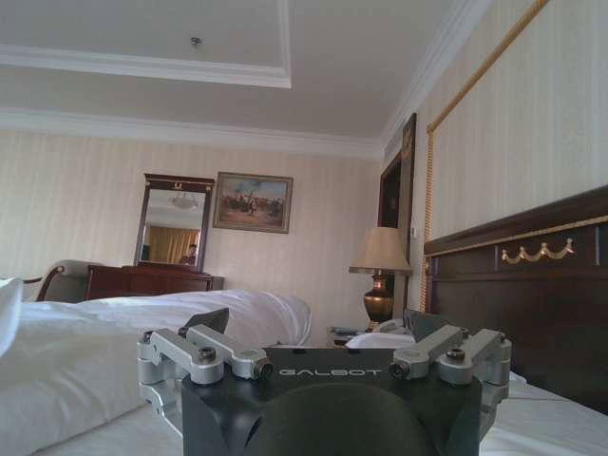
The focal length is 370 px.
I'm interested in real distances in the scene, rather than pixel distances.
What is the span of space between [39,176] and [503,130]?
4.272 meters

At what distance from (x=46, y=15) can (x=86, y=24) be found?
0.840 ft

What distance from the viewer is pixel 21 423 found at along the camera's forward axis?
541 mm

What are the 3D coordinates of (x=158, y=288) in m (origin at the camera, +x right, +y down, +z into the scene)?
(-1.244, 0.511, 3.269)

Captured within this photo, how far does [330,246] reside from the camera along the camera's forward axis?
148.11 inches

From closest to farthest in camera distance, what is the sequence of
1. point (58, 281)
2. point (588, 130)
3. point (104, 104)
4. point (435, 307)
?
1. point (588, 130)
2. point (435, 307)
3. point (58, 281)
4. point (104, 104)

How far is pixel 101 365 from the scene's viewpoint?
0.740 meters

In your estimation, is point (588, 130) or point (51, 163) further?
point (51, 163)

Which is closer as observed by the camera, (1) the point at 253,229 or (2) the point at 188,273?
(2) the point at 188,273

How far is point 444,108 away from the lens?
211.2cm

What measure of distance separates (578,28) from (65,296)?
372.9 centimetres

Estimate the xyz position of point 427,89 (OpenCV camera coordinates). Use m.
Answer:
(0.877, -0.969, 2.552)

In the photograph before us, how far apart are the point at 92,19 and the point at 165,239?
1.964 m

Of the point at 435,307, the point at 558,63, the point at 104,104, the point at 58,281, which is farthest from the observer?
the point at 104,104

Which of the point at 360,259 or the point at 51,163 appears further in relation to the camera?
the point at 51,163

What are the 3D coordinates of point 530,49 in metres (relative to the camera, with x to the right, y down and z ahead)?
(0.829, -0.649, 1.325)

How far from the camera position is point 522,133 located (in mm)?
1329

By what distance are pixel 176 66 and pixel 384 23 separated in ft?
5.577

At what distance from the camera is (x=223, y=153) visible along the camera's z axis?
3.902m

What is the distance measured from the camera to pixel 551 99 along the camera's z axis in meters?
1.178

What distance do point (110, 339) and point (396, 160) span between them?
9.258 feet

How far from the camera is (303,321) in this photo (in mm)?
1894

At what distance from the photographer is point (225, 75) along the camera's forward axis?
299.1 cm
